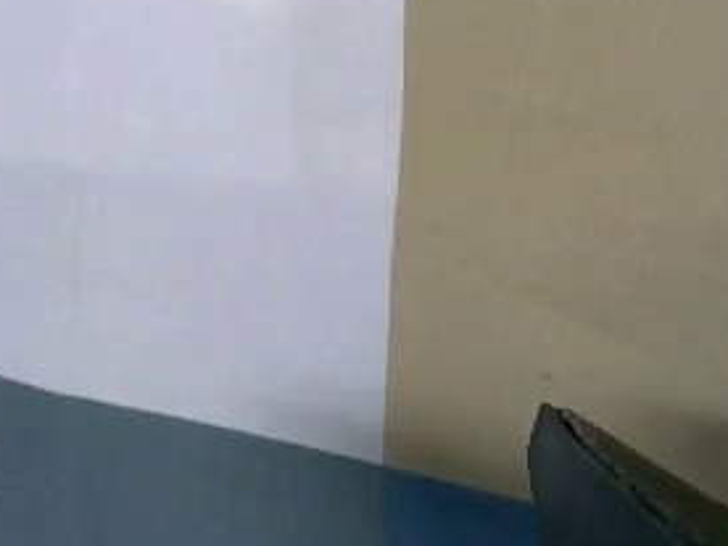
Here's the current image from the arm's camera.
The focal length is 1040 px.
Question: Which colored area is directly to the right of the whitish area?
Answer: The tan area.

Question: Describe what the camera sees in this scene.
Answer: The view is a close-up of flat areas of plain color: a whitish one on the left, a tan one on the right, and a blue-grey band along the bottom. A dark, pointed object with a worn-looking edge pokes in at the lower right. It may be part of the gripper.

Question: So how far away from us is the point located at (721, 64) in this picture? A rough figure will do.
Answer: Roughly 18 cm from the viewpoint.

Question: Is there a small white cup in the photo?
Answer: No, there is no cup in view.

